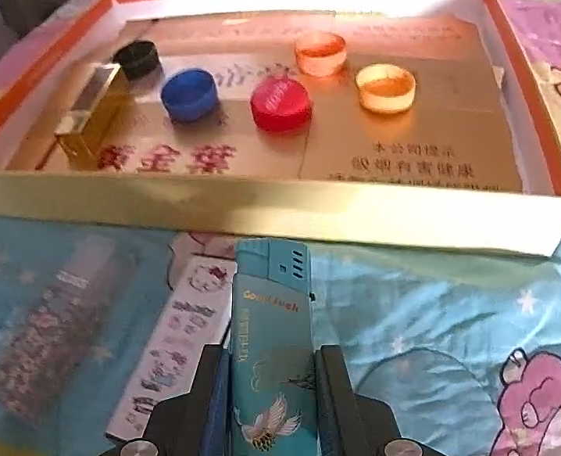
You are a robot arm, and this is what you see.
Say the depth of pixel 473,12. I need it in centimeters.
around 30 centimeters

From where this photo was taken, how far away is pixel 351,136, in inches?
around 9 inches

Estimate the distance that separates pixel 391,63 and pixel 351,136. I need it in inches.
around 3 inches

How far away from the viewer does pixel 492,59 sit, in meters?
around 0.26 meters

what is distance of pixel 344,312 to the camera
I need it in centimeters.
around 17 centimeters

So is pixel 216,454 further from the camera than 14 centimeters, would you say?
no

